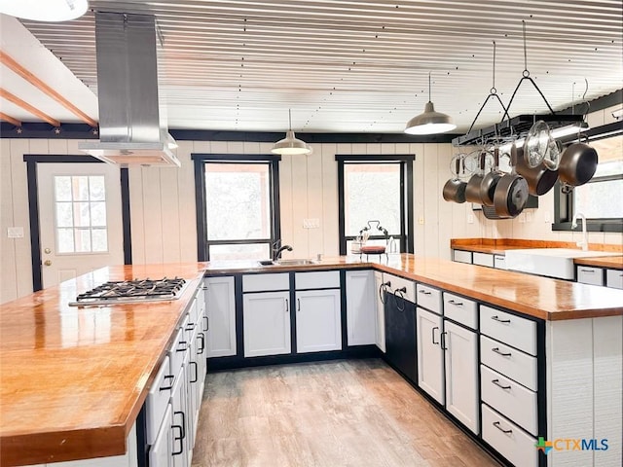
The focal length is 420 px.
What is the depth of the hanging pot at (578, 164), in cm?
214.1
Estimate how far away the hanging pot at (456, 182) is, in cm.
292.2
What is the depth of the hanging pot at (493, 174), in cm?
251.4
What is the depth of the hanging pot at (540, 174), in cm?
223.0
